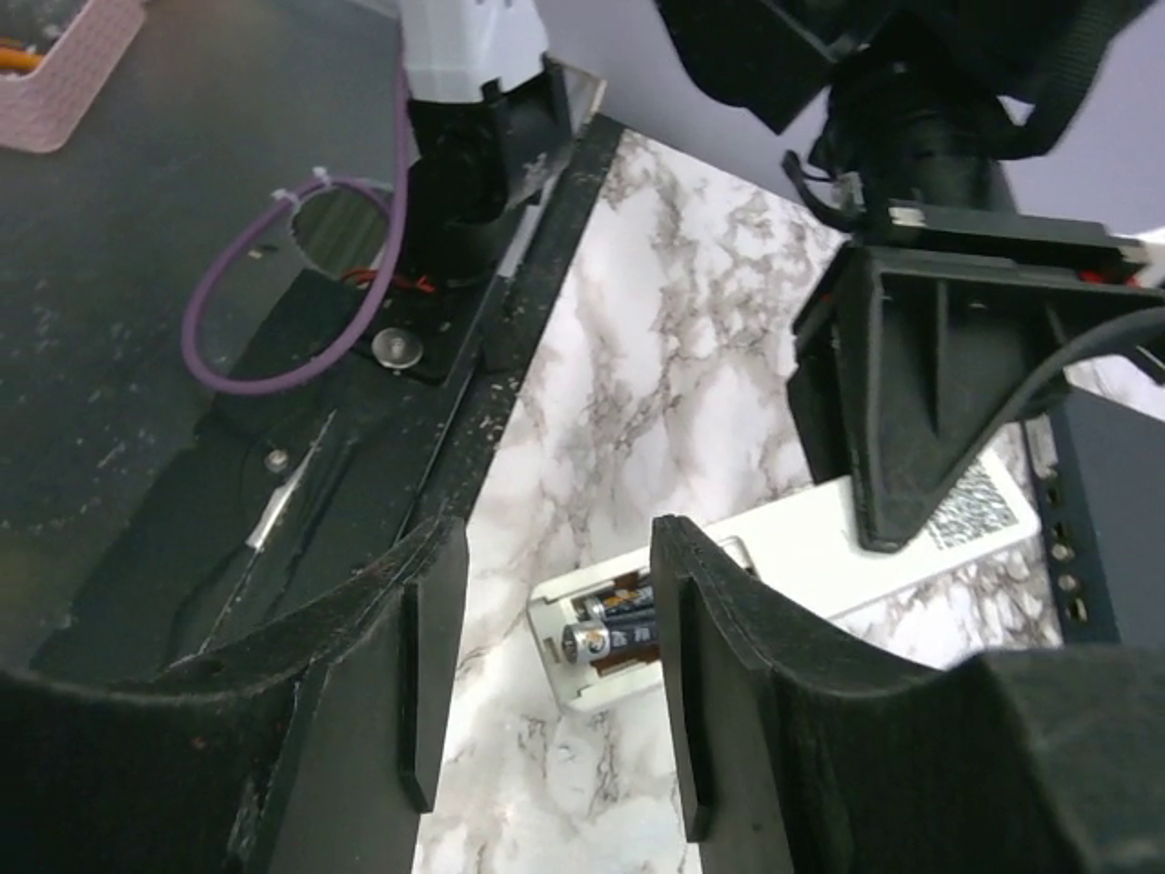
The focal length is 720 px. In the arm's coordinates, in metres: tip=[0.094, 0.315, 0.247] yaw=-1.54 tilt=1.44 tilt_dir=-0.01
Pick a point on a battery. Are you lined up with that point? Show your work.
Battery: at (588, 641)
Where the gripper would land if it went straight down: (418, 736)
Error right in the picture ≈ 0.018 m
Error up in the picture ≈ -0.012 m, ignoring height (the point only appears above the landing spot because of the viewpoint)
Picture right, in the arm's axes = (cos(yaw), sin(yaw)) = (cos(-1.54), sin(-1.54)) = (0.031, -1.000)
Picture up, in the arm's axes = (-sin(yaw), cos(yaw)) = (1.000, 0.031)
Move = error right × picture right + error up × picture up = 0.018 × (0.031, -1.000) + (-0.012) × (1.000, 0.031) = (-0.011, -0.018) m
Goal = tip + move = (0.094, 0.315) + (-0.011, -0.018) = (0.083, 0.297) m
Length of the move = √((-0.011)² + (-0.018)²) = 0.021 m
Lined up (within 0.02 m)? 0.021 ≥ 0.02, so no
